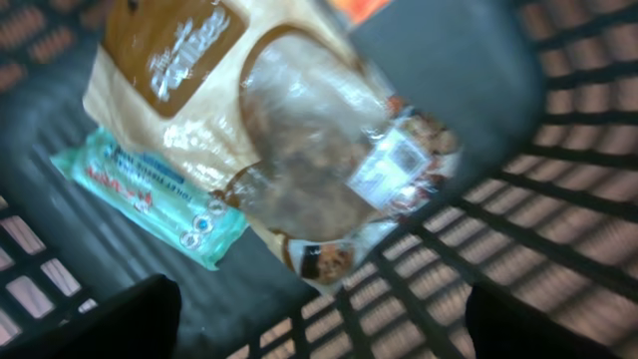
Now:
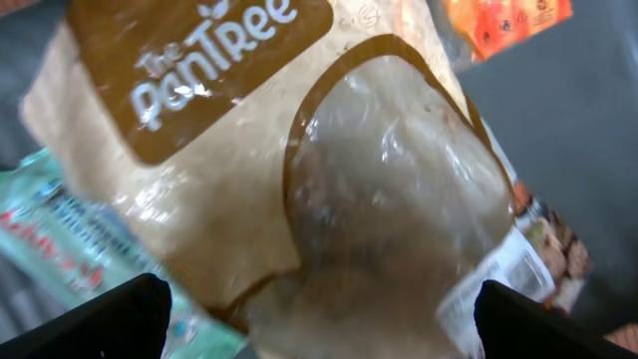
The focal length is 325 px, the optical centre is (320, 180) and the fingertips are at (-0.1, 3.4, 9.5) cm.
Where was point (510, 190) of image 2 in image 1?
[385, 103]
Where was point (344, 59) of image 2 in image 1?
[259, 43]
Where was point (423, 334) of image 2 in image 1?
[344, 197]
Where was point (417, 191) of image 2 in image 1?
[321, 111]
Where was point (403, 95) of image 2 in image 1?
[302, 56]
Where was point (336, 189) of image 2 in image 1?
[274, 117]
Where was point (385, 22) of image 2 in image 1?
[280, 17]
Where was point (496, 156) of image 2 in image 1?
[372, 83]
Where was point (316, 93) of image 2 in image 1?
[247, 64]
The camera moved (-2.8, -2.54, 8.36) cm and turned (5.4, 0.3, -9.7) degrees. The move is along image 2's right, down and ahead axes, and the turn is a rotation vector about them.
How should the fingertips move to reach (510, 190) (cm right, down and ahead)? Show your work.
In image 1: (385, 103)
Lens distortion: small
Corrected for the turn = (385, 103) rotated by (-5.4, -0.3, 9.7) degrees = (391, 146)
Parallax in x = 391 − 510 = -119 px
Pixels from centre = 391 − 320 = 71 px
Depth = (focal length × move right − pixels from centre × move ahead) / parallax = (325 × (-2.8) − 71 × 8.36) / (-119) = (-910 − 593.56) / (-119) = -1503.56 / (-119) = 12.6 cm
Right of the camera = (x − centre x) × depth / focal length = (510 − 320) × 12.6 / 325 = 7.4 cm
Down from the camera = (y − centre y) × depth / focal length = (190 − 180) × 12.6 / 325 = 0.4 cm
Offset = (right, down, depth) − fingertips = (7.4, 0.4, 12.6) − (-0.1, 3.4, 9.5) = (7.5, -3.0, 3.1) cm
Between the fingers? no
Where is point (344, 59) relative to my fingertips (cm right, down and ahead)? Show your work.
In image 1: (259, 43)
Lens distortion: small
Corrected for the turn = (259, 43) rotated by (-5.4, -0.3, 9.7) degrees = (280, 70)
Parallax in x = 280 − 344 = -64 px
Pixels from centre = 280 − 320 = -40 px
Depth = (focal length × move right − pixels from centre × move ahead) / parallax = (325 × (-2.8) − (-40) × 8.36) / (-64) = (-910 − (-334.4)) / (-64) = -575.6 / (-64) = 9.0 cm
Right of the camera = (x − centre x) × depth / focal length = (344 − 320) × 9.0 / 325 = 0.7 cm
Down from the camera = (y − centre y) × depth / focal length = (59 − 180) × 9.0 / 325 = -3.4 cm
Offset = (right, down, depth) − fingertips = (0.7, -3.4, 9.0) − (-0.1, 3.4, 9.5) = (0.8, -6.8, -0.5) cm
Between the fingers? no
